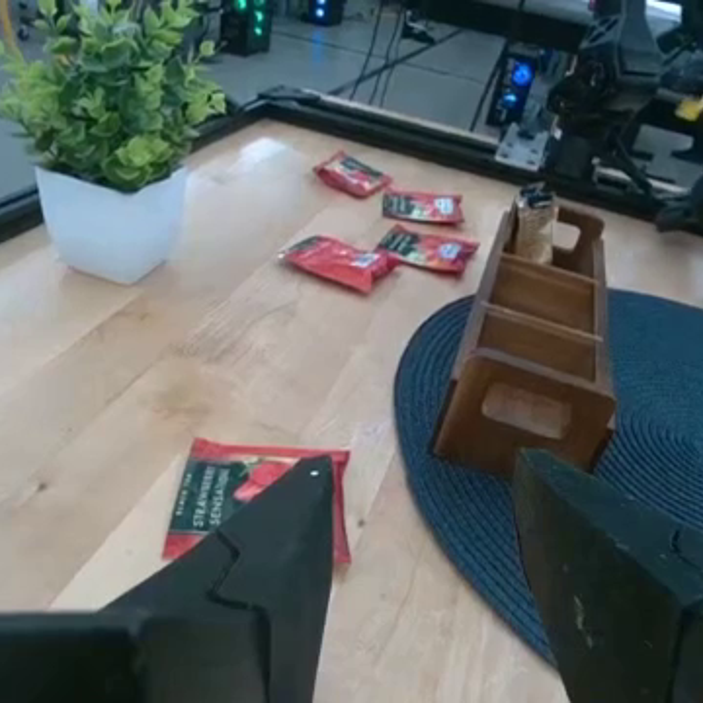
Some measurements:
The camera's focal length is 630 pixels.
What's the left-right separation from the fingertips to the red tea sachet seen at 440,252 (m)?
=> About 0.054m to the right.
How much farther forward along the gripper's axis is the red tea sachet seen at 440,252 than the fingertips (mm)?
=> Around 422mm to go.
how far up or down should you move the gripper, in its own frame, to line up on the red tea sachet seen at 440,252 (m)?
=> It's 0.041m down.
